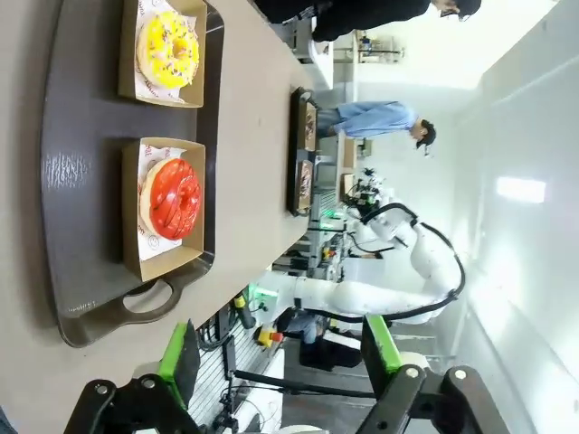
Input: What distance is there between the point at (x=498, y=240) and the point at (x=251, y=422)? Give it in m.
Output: 3.324m
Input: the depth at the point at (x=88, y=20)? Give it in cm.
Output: 22.4cm
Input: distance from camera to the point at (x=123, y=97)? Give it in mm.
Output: 295mm
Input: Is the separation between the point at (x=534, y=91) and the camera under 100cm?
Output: Nope
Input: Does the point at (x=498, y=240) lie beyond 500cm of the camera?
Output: Nope
